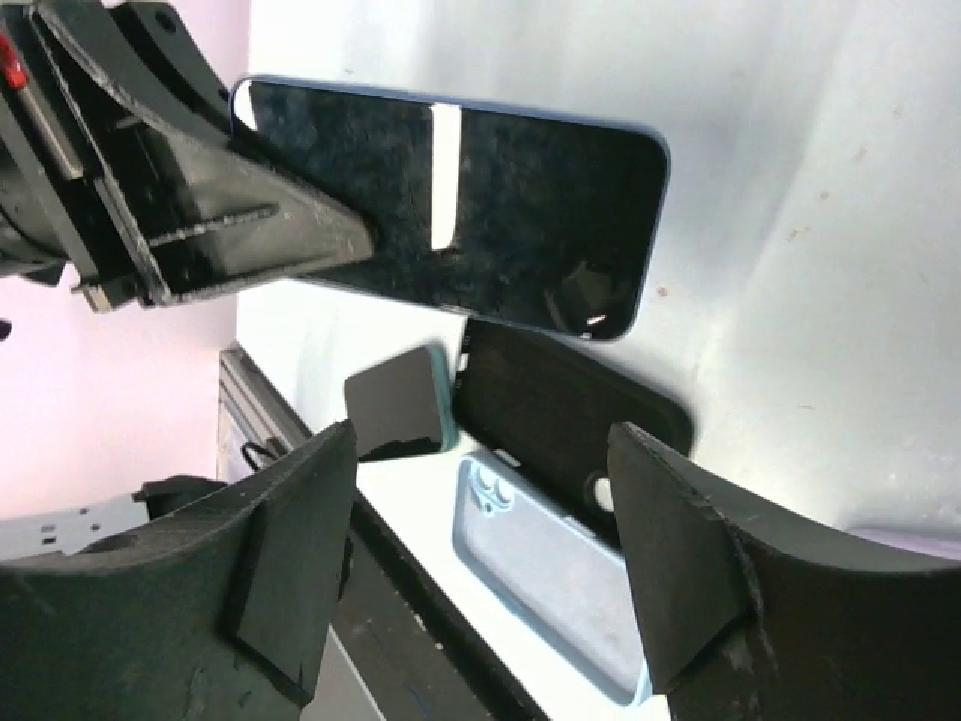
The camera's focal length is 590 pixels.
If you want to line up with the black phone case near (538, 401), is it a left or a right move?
Right.
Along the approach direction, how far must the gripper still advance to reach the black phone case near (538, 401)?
Approx. 10.0 centimeters.
